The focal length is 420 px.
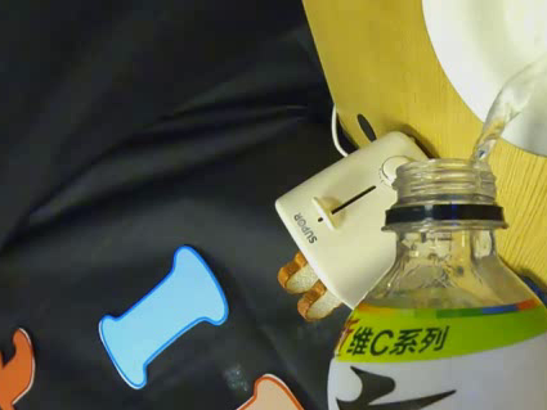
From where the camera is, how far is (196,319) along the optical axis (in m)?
0.63

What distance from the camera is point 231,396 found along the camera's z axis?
541 mm

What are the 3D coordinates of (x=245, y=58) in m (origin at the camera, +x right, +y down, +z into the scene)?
(-0.087, -0.335, 0.803)

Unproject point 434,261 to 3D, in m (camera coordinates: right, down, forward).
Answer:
(0.036, 0.014, 0.087)

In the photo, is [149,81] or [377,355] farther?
[149,81]

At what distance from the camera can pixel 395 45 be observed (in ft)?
0.97

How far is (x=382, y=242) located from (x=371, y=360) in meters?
0.23

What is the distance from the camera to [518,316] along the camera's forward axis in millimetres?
69

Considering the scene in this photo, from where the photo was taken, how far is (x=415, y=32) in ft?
0.83

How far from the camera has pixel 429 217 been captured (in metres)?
0.09

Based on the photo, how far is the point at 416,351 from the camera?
0.226 feet

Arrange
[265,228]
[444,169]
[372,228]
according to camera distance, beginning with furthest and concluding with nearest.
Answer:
[265,228] → [372,228] → [444,169]

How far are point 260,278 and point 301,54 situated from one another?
509 mm

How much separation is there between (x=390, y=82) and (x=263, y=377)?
44.9 cm

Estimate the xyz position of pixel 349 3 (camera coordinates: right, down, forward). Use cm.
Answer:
(4.1, -20.5, 32.7)

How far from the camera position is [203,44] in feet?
2.41

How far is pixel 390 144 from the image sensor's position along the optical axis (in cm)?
32.7

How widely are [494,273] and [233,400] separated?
0.55 metres

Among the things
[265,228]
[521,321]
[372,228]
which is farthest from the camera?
[265,228]

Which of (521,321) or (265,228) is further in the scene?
(265,228)

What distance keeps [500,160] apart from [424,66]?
96mm

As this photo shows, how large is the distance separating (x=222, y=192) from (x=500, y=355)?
67.1 cm

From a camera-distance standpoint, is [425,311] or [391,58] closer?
[425,311]
